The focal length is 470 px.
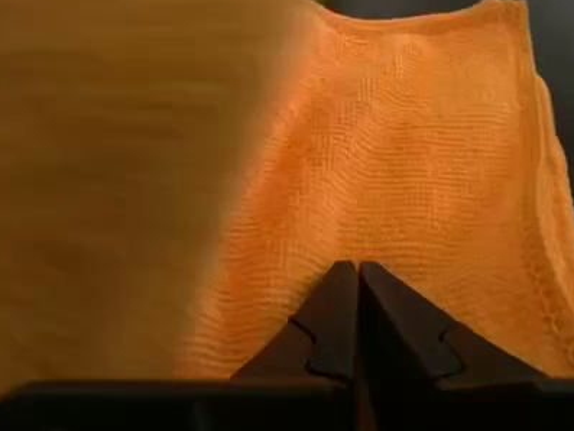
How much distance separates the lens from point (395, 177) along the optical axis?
13.9 centimetres

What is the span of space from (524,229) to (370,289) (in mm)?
63

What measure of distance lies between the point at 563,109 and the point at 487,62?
3.0 cm

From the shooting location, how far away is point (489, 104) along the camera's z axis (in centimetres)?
14.8

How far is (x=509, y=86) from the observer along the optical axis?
5.96 inches

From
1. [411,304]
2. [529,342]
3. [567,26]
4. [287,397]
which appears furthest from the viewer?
[567,26]

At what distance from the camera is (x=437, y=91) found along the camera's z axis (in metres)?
0.153

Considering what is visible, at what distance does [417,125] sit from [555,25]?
80 mm

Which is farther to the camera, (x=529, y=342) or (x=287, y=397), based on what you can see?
(x=529, y=342)

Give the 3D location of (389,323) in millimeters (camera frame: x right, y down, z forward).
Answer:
(17, 17, 76)

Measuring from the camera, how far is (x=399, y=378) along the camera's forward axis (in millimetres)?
72

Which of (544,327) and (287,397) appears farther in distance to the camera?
(544,327)

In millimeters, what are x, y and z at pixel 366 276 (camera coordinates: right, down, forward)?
(16, 12, 95)

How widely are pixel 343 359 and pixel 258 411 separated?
2.9cm

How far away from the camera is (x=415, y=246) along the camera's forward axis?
0.127 metres

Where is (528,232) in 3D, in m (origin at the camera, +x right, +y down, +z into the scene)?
(0.067, 0.005, 0.126)

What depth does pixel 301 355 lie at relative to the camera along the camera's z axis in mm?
65

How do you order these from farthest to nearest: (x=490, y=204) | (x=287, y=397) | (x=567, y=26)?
1. (x=567, y=26)
2. (x=490, y=204)
3. (x=287, y=397)

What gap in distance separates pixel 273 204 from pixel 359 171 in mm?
28

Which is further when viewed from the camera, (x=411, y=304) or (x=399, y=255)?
(x=399, y=255)

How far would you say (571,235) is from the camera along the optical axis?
4.84 inches

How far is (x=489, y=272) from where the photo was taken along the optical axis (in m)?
0.121

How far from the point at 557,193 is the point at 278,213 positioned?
3.18 inches
